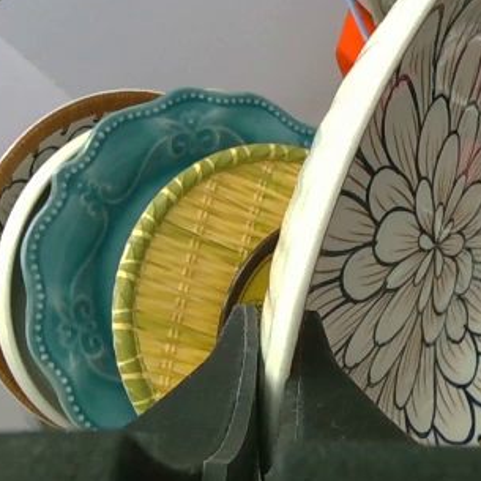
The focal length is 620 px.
Is the yellow woven-look plate at (221, 205) sitting left or right of the teal plate at (141, 145) in the photo? -> Right
Tell me whether the teal plate at (141, 145) has to head closer to the camera or farther from the camera to reach the glossy floral plate at (459, 193). -> Closer
Which way along the image's horizontal axis does the teal plate at (141, 145) need to go to meet the glossy floral plate at (459, 193)? Reply with left or right. -> Right
